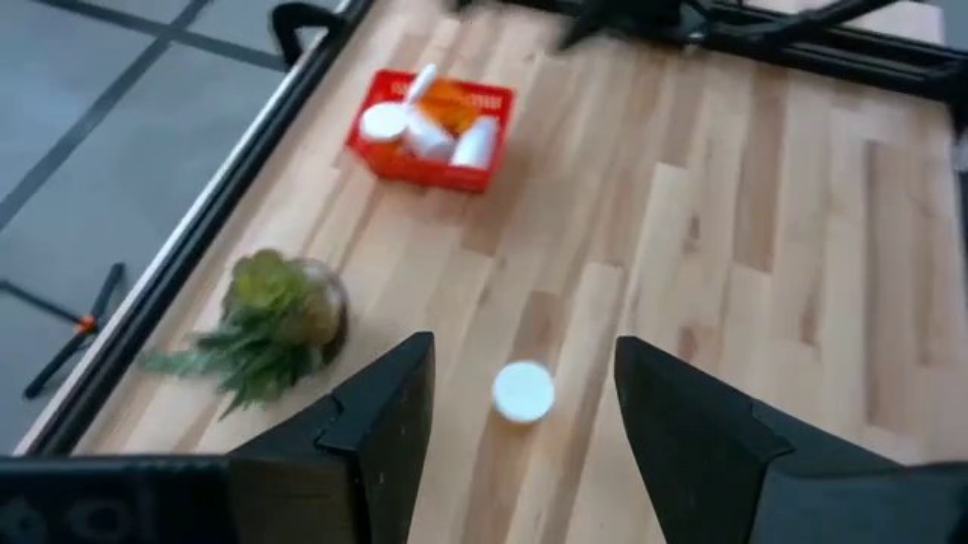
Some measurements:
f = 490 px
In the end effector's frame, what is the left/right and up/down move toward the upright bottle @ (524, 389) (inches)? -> right: 0.6 inches, then down: 5.8 inches
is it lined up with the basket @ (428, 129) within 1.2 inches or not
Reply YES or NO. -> NO
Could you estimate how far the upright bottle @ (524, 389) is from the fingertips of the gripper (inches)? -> 10.4 inches
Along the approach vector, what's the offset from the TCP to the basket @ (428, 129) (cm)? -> 41.4 centimeters
